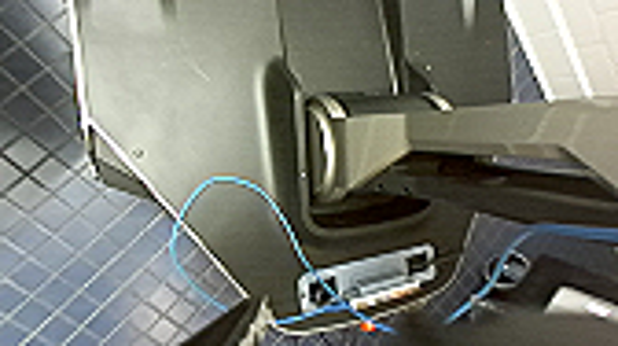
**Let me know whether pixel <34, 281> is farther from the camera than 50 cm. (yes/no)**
yes

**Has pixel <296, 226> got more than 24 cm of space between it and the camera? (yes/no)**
yes

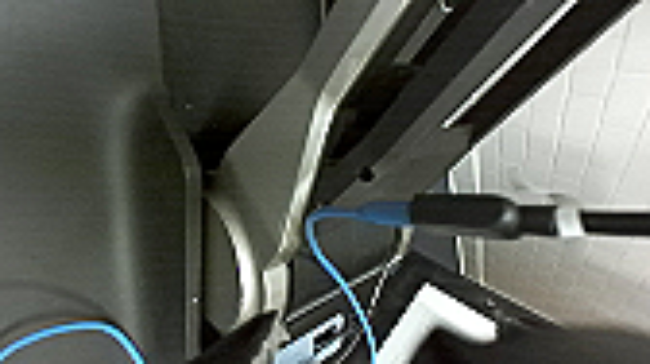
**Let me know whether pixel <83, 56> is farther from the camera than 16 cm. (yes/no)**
yes

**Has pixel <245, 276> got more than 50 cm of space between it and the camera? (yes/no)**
no

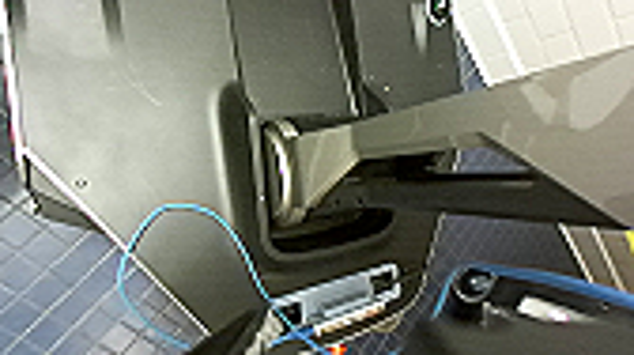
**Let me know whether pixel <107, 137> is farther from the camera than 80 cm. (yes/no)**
no

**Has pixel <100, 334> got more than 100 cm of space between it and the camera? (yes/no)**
no

